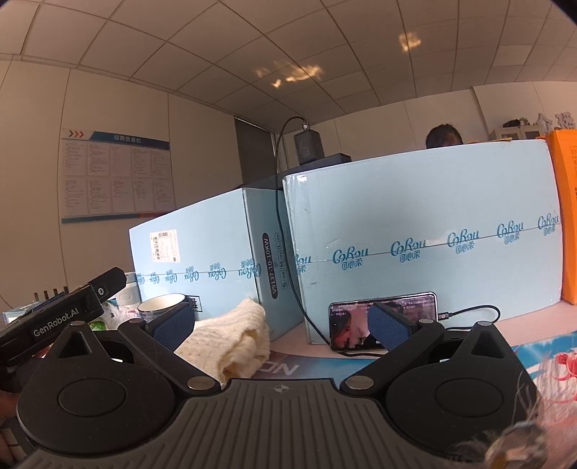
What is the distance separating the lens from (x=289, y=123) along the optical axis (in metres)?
4.041

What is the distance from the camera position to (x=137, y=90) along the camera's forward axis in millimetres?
2122

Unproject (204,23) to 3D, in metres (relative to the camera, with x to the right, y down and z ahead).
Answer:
(-0.590, -1.707, 1.553)

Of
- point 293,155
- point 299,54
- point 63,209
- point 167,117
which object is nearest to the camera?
point 63,209

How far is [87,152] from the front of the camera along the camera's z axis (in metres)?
1.704

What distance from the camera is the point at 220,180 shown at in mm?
3119

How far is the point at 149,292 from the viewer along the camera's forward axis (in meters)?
0.671

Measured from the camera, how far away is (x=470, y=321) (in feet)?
1.027

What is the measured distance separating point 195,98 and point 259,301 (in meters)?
3.057

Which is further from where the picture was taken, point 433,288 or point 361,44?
point 361,44

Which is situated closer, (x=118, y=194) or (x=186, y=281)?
(x=186, y=281)

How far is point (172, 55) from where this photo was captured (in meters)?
1.851

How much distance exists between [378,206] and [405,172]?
65 millimetres

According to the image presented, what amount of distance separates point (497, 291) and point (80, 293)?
0.477 meters

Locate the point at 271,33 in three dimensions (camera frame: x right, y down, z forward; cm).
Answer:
(-7.3, -179.8, 183.8)

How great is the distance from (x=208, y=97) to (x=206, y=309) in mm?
3009

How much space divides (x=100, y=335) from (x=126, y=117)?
265.0 centimetres

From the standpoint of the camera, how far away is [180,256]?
55.9cm

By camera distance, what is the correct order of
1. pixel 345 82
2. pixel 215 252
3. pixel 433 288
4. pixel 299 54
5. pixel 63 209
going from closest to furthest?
pixel 433 288
pixel 215 252
pixel 63 209
pixel 299 54
pixel 345 82

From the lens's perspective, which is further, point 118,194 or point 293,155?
point 293,155

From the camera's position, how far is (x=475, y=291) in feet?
1.022

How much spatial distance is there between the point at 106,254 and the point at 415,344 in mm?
2237

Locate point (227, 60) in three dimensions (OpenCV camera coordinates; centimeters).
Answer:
(-50.6, -173.4, 215.0)
